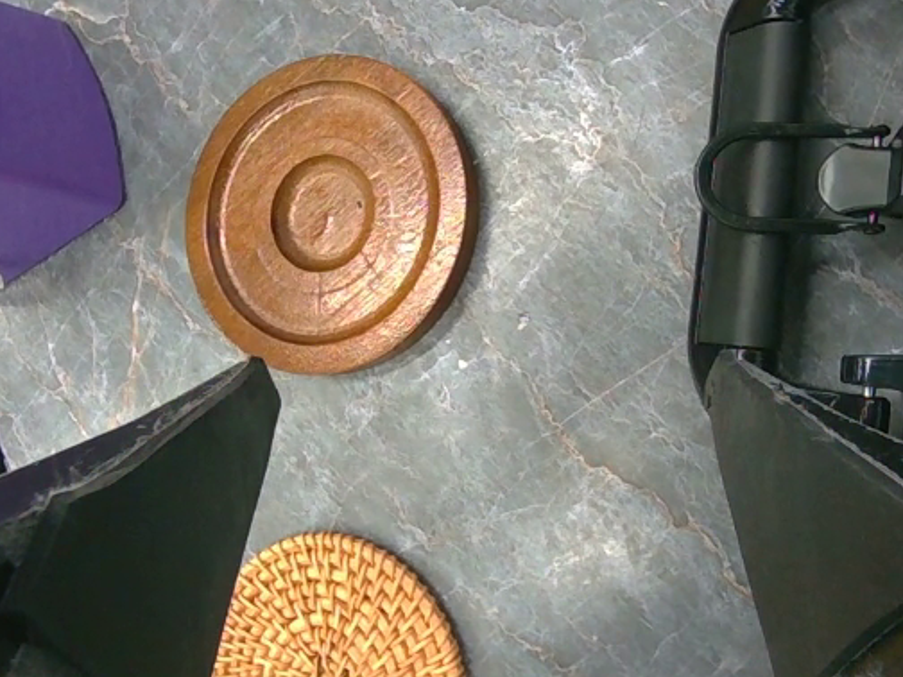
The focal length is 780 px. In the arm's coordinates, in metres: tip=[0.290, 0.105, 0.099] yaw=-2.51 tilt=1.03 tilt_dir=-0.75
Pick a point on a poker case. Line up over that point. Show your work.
Poker case: at (758, 278)
Spot straight below the gripper: (585, 375)
Offset right in the image ~ 0.051 m
Offset up in the image ~ 0.024 m
Image right, in the arm's axes = (cos(yaw), sin(yaw)) = (cos(-2.51), sin(-2.51)) = (-0.807, -0.590)
Image up, in the arm's axes = (-sin(yaw), cos(yaw)) = (0.590, -0.807)
Move = offset right * image right + offset up * image up = 0.051 * (-0.807, -0.590) + 0.024 * (0.590, -0.807) = (-0.027, -0.049) m
Goal = tip + move = (0.290, 0.105) + (-0.027, -0.049) = (0.263, 0.056) m
Distance to move = sqrt((-0.027)**2 + (-0.049)**2) = 0.056 m
Lined up to begin with (within 0.02 m)? 0.056 >= 0.02, so no
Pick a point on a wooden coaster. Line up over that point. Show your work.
Wooden coaster: at (330, 210)
Spot straight below the gripper: (585, 375)
Offset right in the image ~ -0.087 m
Offset up in the image ~ 0.057 m
Image right, in the arm's axes = (cos(yaw), sin(yaw)) = (cos(-2.51), sin(-2.51)) = (-0.807, -0.590)
Image up, in the arm's axes = (-sin(yaw), cos(yaw)) = (0.590, -0.807)
Move = offset right * image right + offset up * image up = -0.087 * (-0.807, -0.590) + 0.057 * (0.590, -0.807) = (0.104, 0.005) m
Goal = tip + move = (0.290, 0.105) + (0.104, 0.005) = (0.394, 0.110) m
Distance to move = sqrt(0.104**2 + 0.005**2) = 0.104 m
Lined up to begin with (within 0.02 m)? 0.104 >= 0.02, so no
